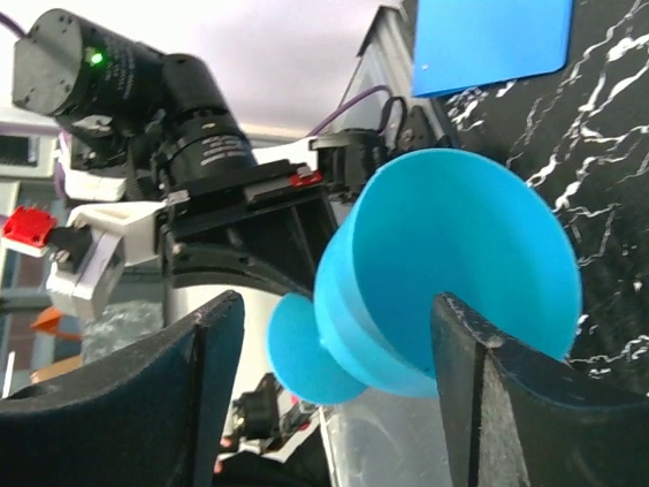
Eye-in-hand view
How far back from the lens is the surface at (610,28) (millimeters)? Maybe 369 millimeters.
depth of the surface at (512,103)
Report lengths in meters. I'd say 0.471 meters.
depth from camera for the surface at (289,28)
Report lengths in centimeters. 73.9 centimeters.
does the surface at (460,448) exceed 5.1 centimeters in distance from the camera yes
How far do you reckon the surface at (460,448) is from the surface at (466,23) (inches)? 20.3 inches
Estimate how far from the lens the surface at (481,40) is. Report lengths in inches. Estimated at 19.8 inches.
